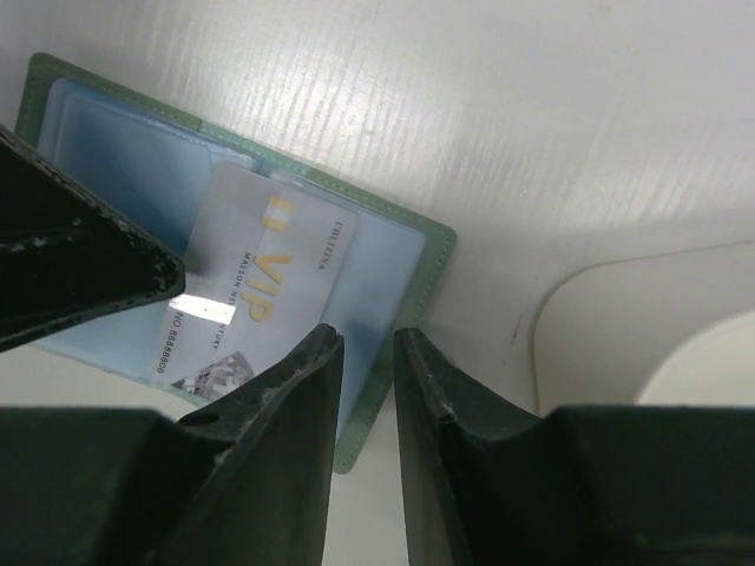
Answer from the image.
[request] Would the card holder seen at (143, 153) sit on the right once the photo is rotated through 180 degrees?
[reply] yes
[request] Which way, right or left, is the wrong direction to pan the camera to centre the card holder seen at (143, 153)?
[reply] right
